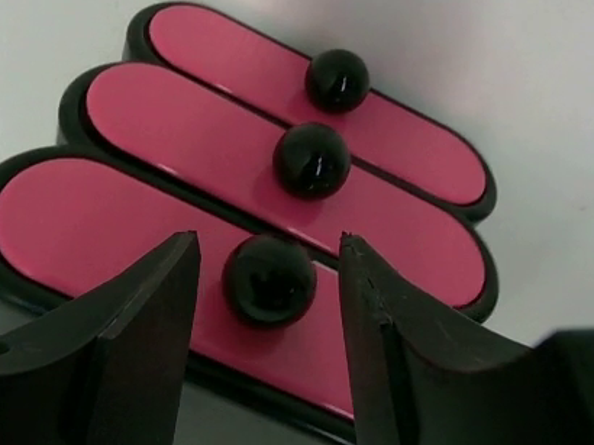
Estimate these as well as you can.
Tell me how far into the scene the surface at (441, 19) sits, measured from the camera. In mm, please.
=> Approximately 261 millimeters.
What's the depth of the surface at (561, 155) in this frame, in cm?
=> 30.1 centimeters, roughly.
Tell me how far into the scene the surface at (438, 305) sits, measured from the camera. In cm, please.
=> Around 9.7 centimeters.
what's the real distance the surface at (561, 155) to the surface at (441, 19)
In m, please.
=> roughly 0.102 meters
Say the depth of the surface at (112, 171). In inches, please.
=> Roughly 7.9 inches from the viewpoint.
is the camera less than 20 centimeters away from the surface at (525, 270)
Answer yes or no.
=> no
